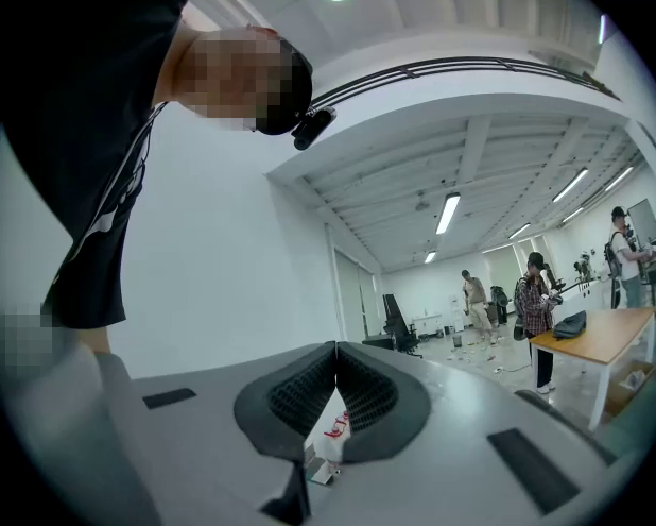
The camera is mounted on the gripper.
Input: depth of the surface at [265, 341]
(Unit: feet)
Output: About 2.9 feet
Input: Find the distance between the surface at [330, 280] and the camera. (Unit: feet)
Output: About 6.3 feet
Input: Hey, which is nearer the camera, the surface at [433, 327] or the surface at [344, 172]?
Output: The surface at [344, 172]
Input: If I'm looking through this camera, how far away is the surface at [342, 221], in feet?
Output: About 8.2 feet
Input: Which is closer to the camera if you compare the surface at [403, 194] and the surface at [434, 135]?
Output: The surface at [434, 135]
